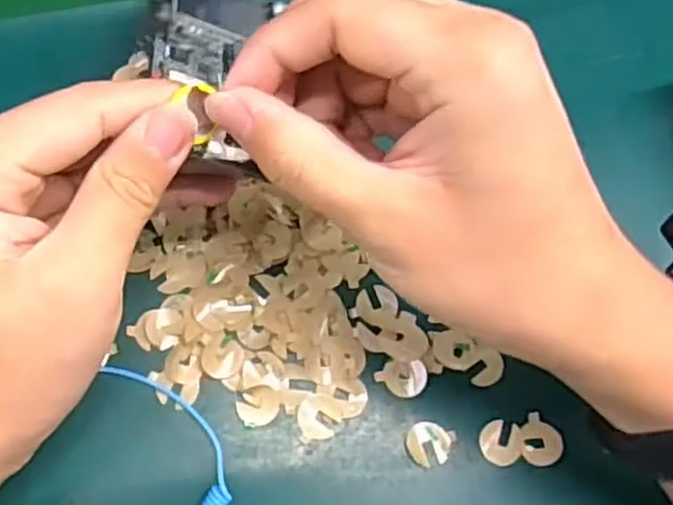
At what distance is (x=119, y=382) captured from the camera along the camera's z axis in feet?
0.986

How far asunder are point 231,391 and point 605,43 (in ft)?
0.830

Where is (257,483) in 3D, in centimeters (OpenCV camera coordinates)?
(-3.2, 9.1, 29.9)

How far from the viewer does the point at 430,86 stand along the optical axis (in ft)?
0.669

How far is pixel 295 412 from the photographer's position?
0.308 m

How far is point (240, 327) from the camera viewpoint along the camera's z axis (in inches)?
12.32

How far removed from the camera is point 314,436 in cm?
30.6

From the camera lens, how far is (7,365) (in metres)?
0.199

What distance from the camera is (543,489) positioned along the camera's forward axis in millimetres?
317

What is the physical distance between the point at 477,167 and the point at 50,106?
0.122 m

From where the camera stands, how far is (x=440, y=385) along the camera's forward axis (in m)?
0.322

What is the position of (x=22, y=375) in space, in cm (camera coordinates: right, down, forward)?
(-8.8, 3.4, 20.1)

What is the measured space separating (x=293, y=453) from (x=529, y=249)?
5.50 inches

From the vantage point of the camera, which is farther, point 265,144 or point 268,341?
point 268,341

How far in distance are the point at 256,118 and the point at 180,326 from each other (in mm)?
119

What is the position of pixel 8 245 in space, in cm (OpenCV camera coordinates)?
(-9.1, -0.2, 19.9)

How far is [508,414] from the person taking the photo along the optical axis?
0.322 metres

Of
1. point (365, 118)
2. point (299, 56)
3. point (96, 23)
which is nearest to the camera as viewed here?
point (299, 56)

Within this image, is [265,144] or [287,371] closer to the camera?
[265,144]

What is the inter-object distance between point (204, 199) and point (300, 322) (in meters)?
0.074

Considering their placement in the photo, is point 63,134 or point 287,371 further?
point 287,371

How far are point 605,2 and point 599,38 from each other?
19 mm

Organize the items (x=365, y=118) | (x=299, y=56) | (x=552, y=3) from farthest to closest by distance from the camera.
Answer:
(x=552, y=3), (x=365, y=118), (x=299, y=56)
